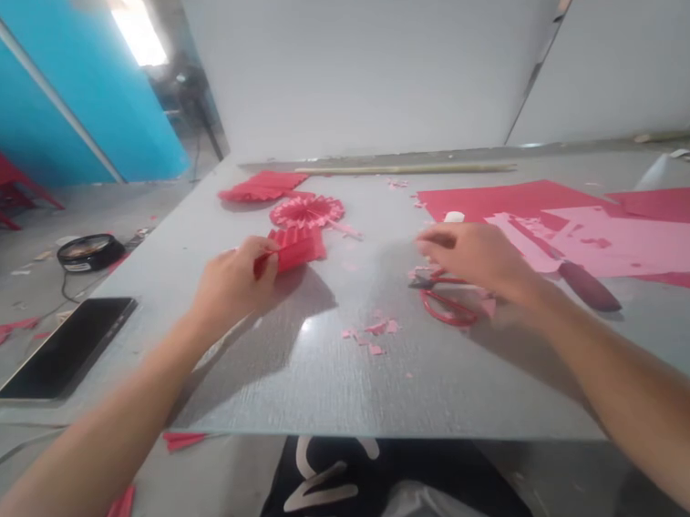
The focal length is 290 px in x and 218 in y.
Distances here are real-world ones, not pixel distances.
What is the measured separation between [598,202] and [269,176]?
0.73 m

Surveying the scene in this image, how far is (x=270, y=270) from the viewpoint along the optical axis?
32.5 cm

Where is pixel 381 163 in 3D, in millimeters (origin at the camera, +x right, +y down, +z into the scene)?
(101, -360, 824)

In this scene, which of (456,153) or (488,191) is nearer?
(488,191)

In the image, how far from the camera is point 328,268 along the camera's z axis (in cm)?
45.3

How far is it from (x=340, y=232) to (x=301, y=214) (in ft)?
0.35

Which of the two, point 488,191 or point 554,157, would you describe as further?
point 554,157

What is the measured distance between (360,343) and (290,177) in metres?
0.61

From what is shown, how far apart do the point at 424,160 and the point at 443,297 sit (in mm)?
604

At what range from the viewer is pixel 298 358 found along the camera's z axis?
32.6cm

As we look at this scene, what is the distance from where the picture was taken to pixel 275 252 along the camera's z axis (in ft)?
1.10

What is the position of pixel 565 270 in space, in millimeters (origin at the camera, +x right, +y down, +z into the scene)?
(293, 21, 422)

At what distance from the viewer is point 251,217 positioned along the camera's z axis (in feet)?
1.92

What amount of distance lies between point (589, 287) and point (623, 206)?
34.5 centimetres

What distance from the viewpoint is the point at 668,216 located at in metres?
0.57

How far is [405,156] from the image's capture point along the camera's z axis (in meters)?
0.86

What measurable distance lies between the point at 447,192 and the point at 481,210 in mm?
107

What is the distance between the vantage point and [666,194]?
0.64m

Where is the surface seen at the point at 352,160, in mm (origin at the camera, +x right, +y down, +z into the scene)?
(18, -395, 868)

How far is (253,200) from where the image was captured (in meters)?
0.63
